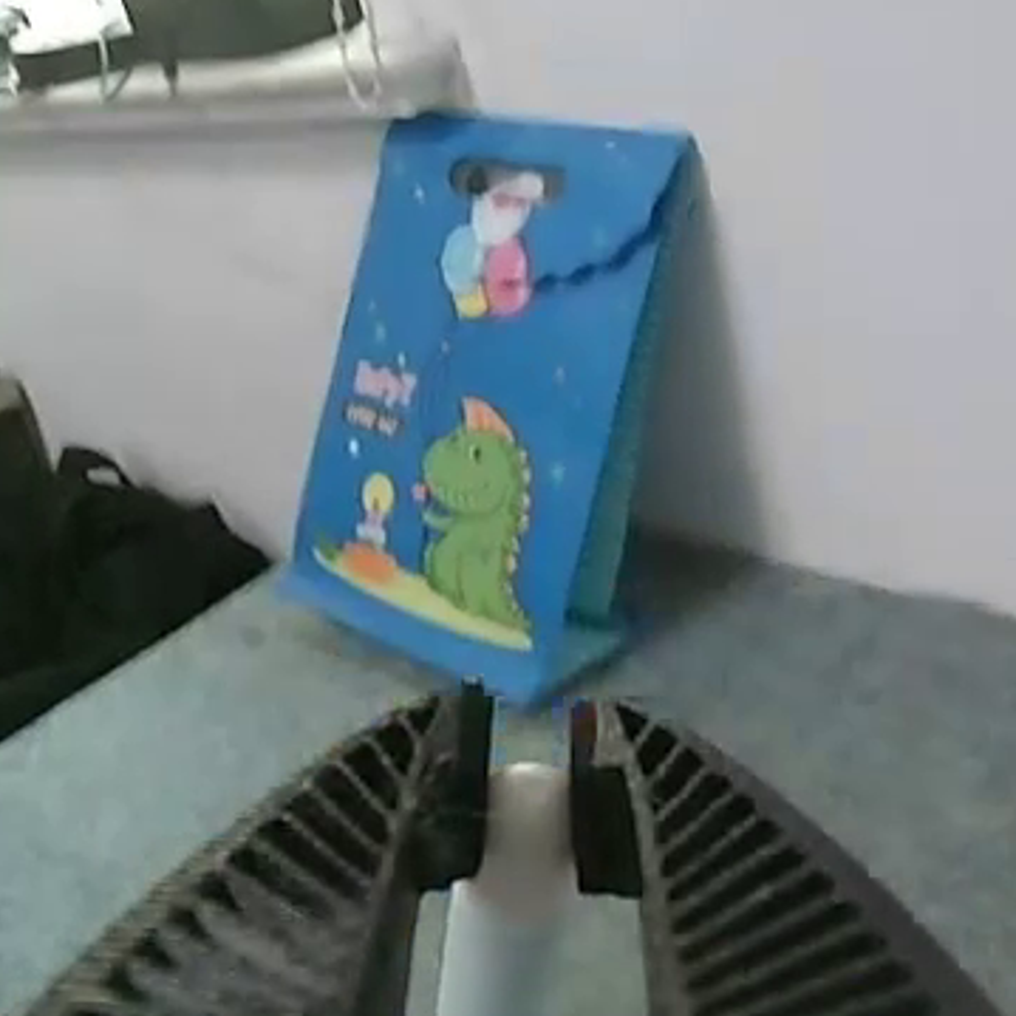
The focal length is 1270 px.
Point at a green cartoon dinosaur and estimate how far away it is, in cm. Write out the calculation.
Location: (474, 527)
Opposite edges: (475, 400), (475, 615)
Size in pixels = 615 - 400 = 215 px
True size ≈ 9.8 cm
Depth = focal length * true size / size in pixels = 1270 * 9.8 / 215 = 57.9 cm
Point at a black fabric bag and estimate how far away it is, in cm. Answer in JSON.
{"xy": [4, 609], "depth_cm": 92.8}
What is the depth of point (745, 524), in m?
0.625
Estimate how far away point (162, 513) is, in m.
0.958
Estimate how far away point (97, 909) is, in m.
0.506
